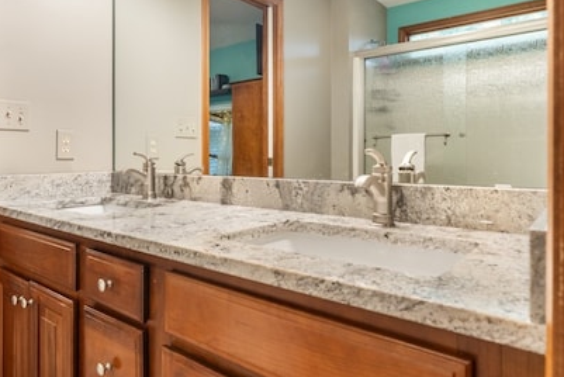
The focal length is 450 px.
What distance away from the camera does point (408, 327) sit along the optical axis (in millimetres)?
601

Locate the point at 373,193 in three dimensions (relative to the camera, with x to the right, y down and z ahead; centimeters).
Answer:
(22, 1, 118)

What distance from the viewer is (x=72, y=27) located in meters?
1.72

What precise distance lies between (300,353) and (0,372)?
4.45ft

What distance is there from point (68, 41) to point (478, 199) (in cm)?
157

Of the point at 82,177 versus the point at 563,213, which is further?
the point at 82,177

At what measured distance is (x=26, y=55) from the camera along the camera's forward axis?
156cm

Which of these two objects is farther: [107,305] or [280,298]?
[107,305]

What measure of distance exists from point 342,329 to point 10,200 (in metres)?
1.40

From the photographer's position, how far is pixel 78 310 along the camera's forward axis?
3.67 ft

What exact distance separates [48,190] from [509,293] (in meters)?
1.59

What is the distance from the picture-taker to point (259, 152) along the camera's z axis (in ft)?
5.06

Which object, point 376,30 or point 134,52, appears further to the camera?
point 134,52

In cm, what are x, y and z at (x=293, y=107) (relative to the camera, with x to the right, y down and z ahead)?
(3, -26, 147)

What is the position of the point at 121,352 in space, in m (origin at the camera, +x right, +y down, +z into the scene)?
(-0.37, 0.37, 0.98)

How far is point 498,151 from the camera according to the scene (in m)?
1.14

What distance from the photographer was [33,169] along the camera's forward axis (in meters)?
1.61

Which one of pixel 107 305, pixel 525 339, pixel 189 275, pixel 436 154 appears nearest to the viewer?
pixel 525 339

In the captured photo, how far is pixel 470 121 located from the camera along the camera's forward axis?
3.86 feet

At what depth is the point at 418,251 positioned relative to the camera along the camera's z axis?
104cm

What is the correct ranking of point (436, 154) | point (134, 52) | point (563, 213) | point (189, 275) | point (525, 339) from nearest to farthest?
1. point (563, 213)
2. point (525, 339)
3. point (189, 275)
4. point (436, 154)
5. point (134, 52)

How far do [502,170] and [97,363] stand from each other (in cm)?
107

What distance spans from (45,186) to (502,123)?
1.52m
